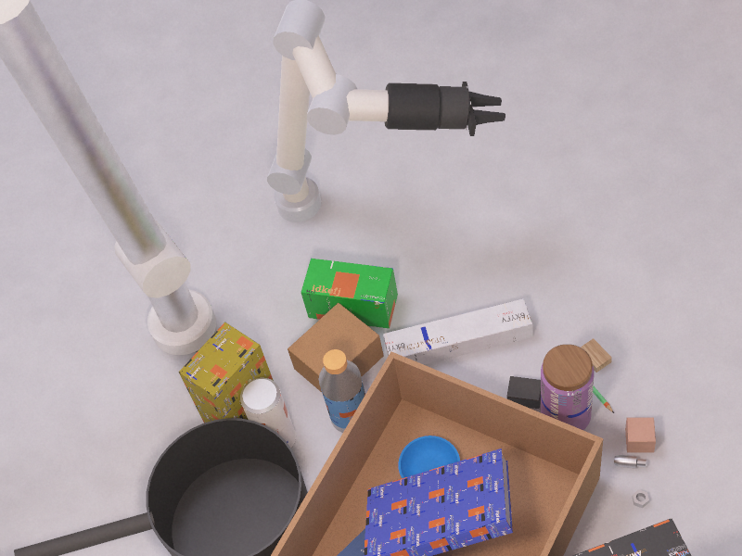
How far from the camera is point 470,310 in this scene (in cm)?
182.0

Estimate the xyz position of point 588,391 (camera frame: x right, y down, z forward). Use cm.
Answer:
(27.9, 14.6, 160.5)

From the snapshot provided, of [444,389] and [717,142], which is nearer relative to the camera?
[444,389]

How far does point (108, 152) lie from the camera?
4.890ft

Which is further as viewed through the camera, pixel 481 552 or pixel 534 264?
pixel 534 264

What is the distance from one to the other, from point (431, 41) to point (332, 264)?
521mm

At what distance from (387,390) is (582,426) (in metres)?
0.265

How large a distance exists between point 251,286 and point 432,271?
0.274 meters

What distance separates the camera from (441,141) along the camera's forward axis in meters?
2.000

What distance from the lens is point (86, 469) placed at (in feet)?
5.742

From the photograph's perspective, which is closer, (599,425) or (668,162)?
(599,425)

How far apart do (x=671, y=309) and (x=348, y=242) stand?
19.28 inches

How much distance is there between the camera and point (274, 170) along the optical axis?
1857mm

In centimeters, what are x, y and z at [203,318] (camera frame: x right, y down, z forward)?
(-24.4, 5.9, 182.4)

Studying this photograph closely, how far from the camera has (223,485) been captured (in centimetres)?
170.9

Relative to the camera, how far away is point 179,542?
167.0 centimetres

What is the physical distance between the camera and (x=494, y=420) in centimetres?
165.3
